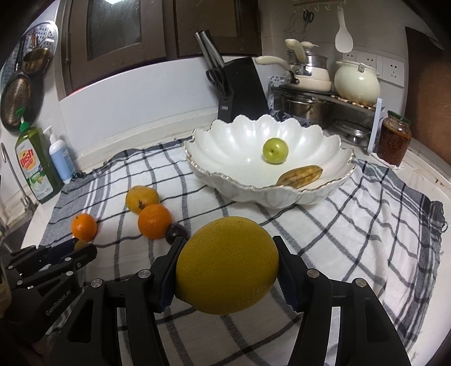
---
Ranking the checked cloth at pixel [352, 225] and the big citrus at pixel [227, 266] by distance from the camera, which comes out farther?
the checked cloth
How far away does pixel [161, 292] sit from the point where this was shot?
6.3 cm
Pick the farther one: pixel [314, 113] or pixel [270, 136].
pixel [314, 113]
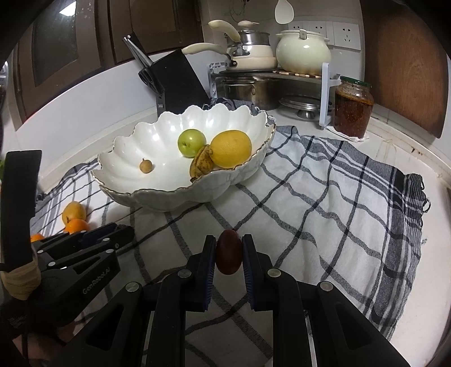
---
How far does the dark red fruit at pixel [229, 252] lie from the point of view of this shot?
10.7 cm
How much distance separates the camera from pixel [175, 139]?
34.1 cm
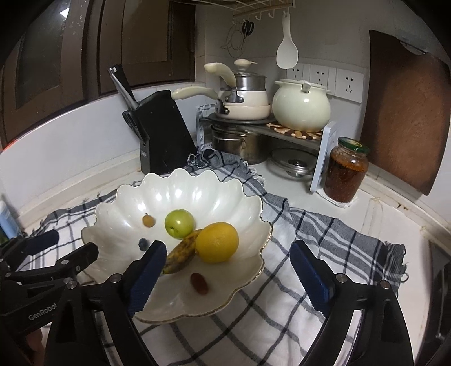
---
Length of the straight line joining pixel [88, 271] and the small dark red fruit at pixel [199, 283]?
14.9 cm
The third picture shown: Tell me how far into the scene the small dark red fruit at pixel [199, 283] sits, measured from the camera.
20.2 cm
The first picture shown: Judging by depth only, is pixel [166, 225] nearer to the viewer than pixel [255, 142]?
yes
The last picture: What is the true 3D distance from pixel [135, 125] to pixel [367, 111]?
60.0 cm
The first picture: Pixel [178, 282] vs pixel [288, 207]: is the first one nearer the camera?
yes
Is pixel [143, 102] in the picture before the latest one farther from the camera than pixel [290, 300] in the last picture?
yes
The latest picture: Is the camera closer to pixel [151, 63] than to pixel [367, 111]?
no
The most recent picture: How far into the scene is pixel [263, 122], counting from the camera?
43.5 cm
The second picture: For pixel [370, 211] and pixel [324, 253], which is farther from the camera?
pixel [370, 211]
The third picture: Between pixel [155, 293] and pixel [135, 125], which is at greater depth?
pixel [135, 125]
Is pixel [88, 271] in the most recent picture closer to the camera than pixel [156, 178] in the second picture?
yes
